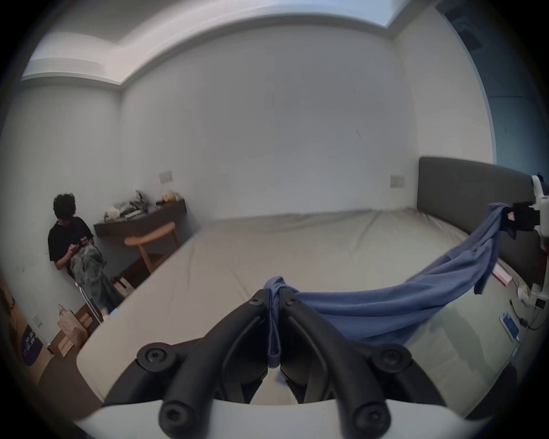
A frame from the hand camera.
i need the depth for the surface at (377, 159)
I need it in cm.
Somewhere near 114.3 cm.

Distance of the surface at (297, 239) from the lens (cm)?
It's about 94.2 cm away.

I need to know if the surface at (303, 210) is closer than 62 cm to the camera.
No

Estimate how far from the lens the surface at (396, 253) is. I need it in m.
Roughly 0.646 m from the viewpoint.

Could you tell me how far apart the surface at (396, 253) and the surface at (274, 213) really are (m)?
It comes to 0.982 m.

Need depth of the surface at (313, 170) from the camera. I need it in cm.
It's about 123.7 cm away.

